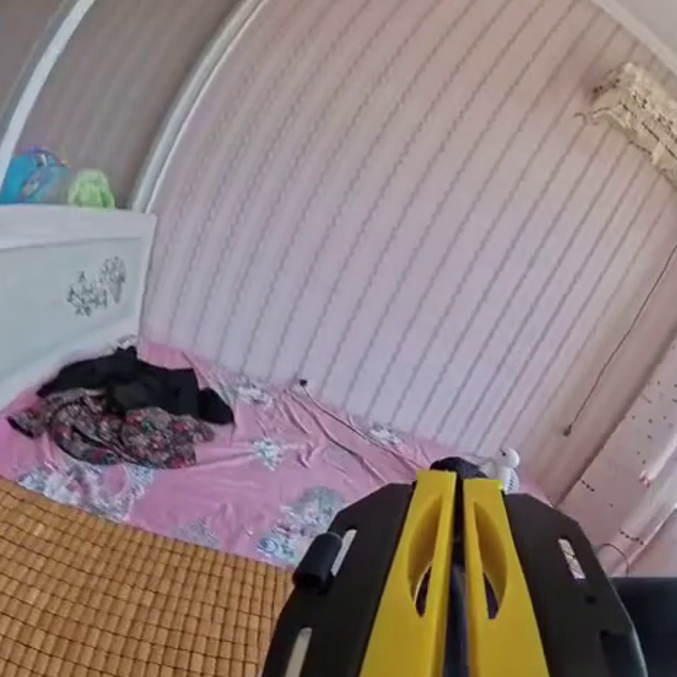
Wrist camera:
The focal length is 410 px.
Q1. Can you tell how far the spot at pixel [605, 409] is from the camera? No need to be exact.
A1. 9 feet

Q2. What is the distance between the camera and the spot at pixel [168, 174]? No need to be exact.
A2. 8 feet

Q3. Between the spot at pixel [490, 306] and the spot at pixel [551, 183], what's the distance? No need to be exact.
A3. 3 feet

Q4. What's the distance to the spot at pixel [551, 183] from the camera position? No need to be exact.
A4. 8 feet

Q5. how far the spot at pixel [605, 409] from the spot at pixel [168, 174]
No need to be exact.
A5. 12 feet

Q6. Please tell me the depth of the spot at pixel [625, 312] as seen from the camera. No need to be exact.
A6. 9 feet

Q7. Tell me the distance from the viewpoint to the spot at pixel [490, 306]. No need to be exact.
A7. 9 feet

